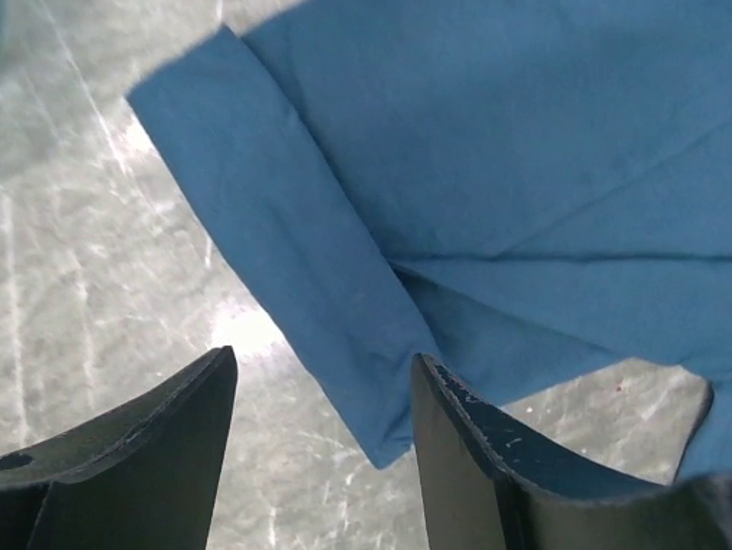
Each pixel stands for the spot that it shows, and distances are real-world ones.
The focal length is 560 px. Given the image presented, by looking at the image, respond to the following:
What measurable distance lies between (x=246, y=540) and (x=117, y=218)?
7.90 inches

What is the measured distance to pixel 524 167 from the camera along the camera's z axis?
284 millimetres

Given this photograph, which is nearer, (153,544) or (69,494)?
(69,494)

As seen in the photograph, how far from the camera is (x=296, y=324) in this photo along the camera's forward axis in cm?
27.4

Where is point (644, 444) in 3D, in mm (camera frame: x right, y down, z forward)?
(163, 99, 329)

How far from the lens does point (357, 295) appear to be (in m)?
0.272

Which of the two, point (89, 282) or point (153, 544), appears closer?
point (153, 544)

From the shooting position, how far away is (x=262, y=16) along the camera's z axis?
0.259 metres

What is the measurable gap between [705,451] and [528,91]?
23.4 cm

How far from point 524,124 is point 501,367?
0.127 metres

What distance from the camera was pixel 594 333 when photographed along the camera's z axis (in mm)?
307

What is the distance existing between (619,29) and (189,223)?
0.225 metres

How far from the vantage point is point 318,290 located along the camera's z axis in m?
0.272

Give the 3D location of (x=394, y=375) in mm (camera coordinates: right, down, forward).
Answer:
(14, 50, 279)

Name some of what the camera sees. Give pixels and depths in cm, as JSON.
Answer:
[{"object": "t-shirt", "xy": [532, 166], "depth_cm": 28.4}]

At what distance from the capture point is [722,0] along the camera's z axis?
0.272m

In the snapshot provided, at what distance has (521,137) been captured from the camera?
280 mm

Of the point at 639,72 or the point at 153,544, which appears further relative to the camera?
the point at 639,72
